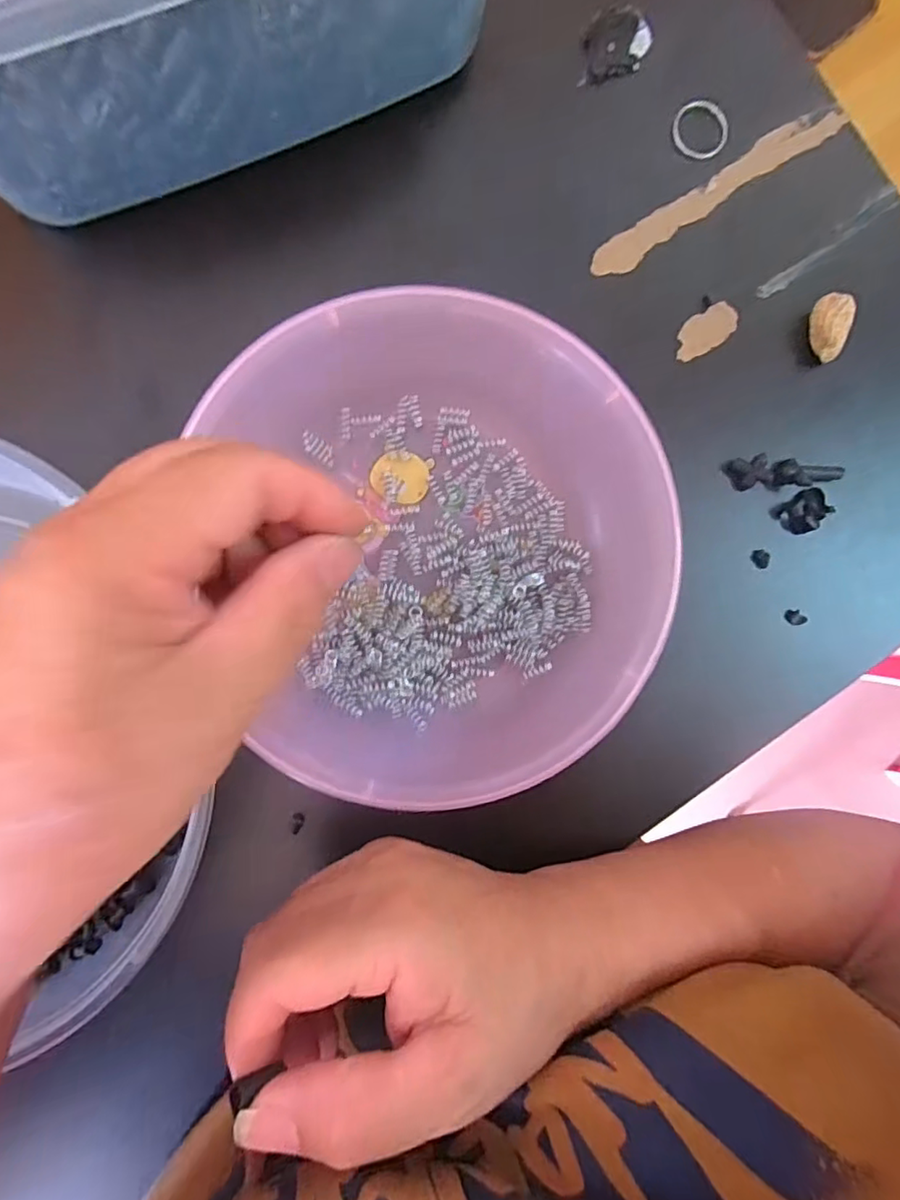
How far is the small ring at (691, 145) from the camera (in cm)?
25.7
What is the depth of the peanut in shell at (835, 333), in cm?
24.9
